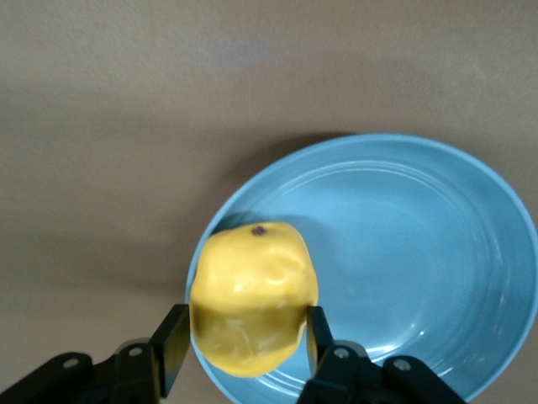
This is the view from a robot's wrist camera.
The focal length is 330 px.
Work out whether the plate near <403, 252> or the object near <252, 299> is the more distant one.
The plate

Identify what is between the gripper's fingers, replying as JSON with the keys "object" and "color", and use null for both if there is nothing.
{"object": "lumpy, rounded fruit- or vegetable-like item", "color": "yellow"}

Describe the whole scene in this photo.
A black two-fingered gripper reaches in from the bottom edge, with a lumpy yellow object that looks like a fruit or vegetable between its fingers. The yellow object is over the left side of a round, shiny blue dish. The dish sits on a plain brownish-beige surface.

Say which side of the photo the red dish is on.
The dish is blue, not red; it's on the right.

